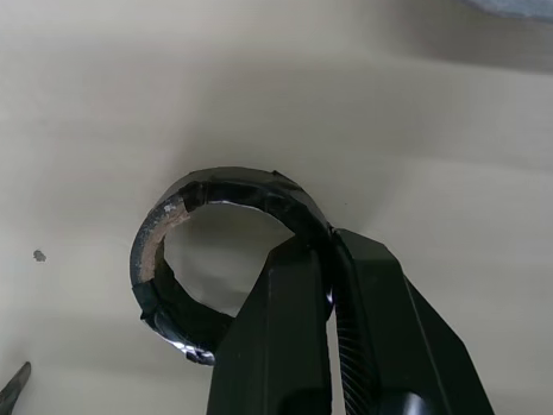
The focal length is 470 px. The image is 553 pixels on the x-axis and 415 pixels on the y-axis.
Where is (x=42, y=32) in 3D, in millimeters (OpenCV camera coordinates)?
(-51, -38, 102)

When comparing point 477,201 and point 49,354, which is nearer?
point 477,201

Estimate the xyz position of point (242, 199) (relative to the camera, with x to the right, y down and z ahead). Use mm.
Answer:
(-7, -1, 88)

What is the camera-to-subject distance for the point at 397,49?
9.4 centimetres

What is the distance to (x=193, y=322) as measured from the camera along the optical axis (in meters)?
0.102

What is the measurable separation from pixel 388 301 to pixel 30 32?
9.4 cm

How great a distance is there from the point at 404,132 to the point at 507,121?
2.2 centimetres

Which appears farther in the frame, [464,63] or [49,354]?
[49,354]

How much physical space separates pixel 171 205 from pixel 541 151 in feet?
0.260

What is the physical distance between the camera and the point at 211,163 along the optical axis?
10.7 centimetres

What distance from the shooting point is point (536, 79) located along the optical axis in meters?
0.093

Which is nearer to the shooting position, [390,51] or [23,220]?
[390,51]

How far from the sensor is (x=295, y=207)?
0.088 metres

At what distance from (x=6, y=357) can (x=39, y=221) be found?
0.047 meters

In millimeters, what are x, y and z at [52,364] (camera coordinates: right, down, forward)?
(-63, 45, 133)

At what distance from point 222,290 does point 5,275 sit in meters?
0.061

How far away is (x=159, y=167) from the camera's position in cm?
11.0

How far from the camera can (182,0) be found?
3.85 inches

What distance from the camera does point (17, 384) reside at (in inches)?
5.12

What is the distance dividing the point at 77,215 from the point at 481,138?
9.6cm

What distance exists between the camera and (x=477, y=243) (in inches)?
4.33
